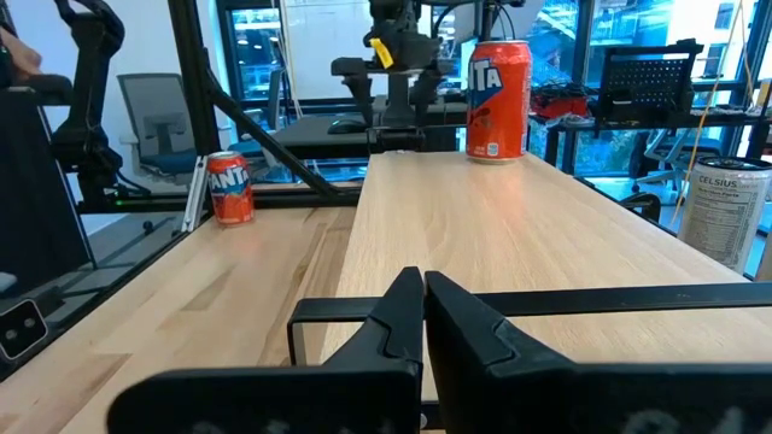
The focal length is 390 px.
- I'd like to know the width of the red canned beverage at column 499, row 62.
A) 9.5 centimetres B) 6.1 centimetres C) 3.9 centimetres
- B
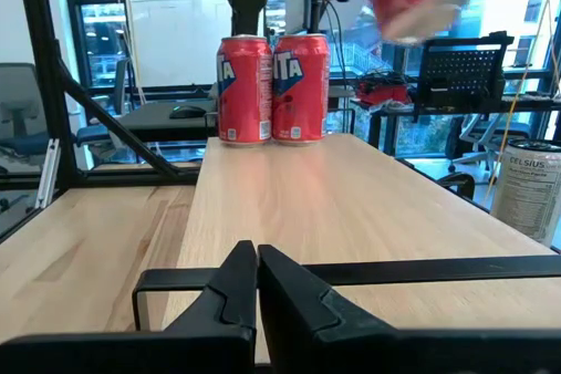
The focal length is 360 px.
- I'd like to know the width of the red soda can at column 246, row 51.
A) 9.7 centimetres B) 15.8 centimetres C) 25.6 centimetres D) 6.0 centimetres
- D
